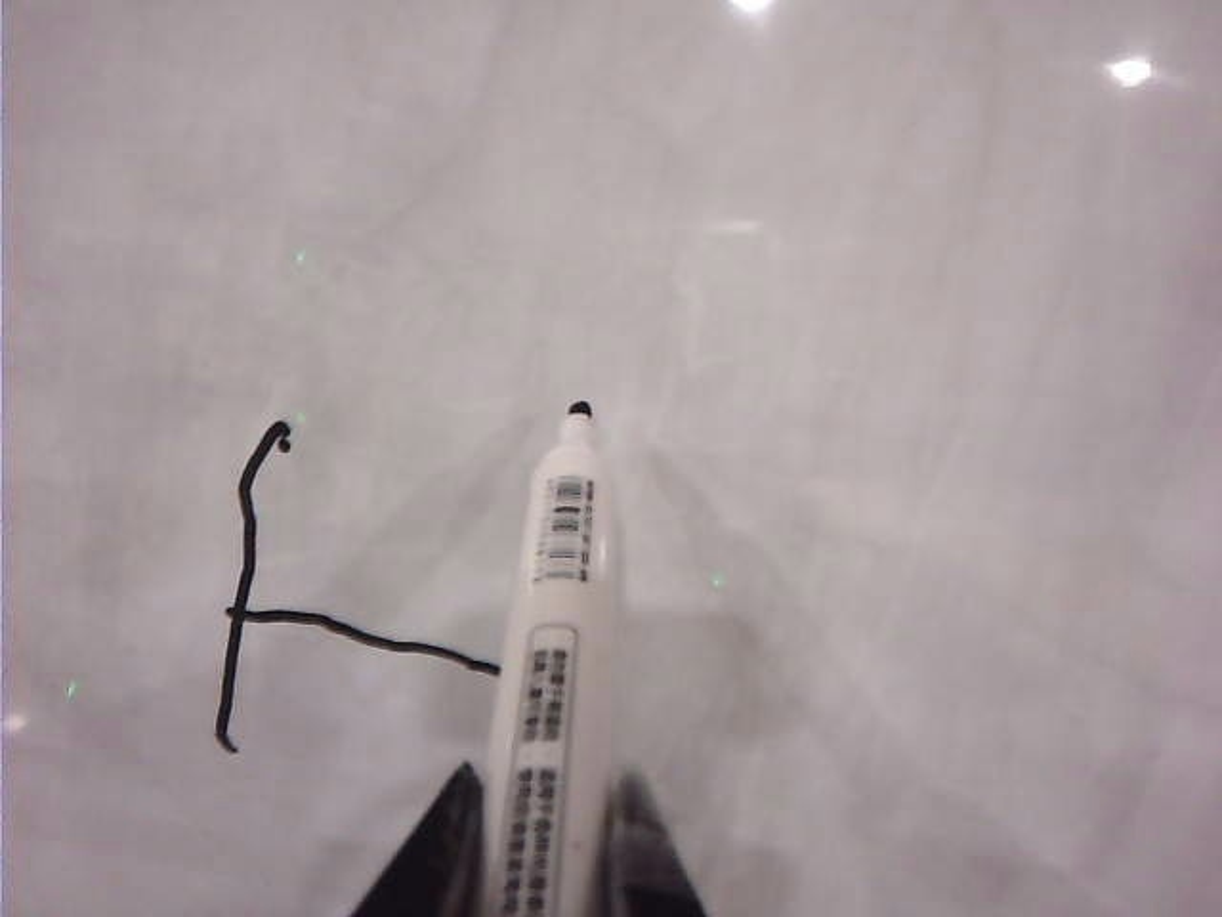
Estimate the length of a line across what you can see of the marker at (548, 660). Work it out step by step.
Physical span: about 1.3 cm
Edges: (502, 657), (609, 664)
Span in the image = sqrt((609 - 502)^2 + (664 - 657)^2) = 107 px
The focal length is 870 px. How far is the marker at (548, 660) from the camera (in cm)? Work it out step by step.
Distance = focal length * physical span / span in the image = 870 * 1.3 / 107 = 10.6 cm
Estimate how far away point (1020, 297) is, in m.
0.172
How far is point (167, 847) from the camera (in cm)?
22.2
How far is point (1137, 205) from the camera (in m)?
0.167
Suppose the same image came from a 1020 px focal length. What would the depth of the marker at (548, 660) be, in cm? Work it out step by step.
Distance = focal length * physical span / span in the image = 1020 * 1.3 / 107 = 12.4 cm
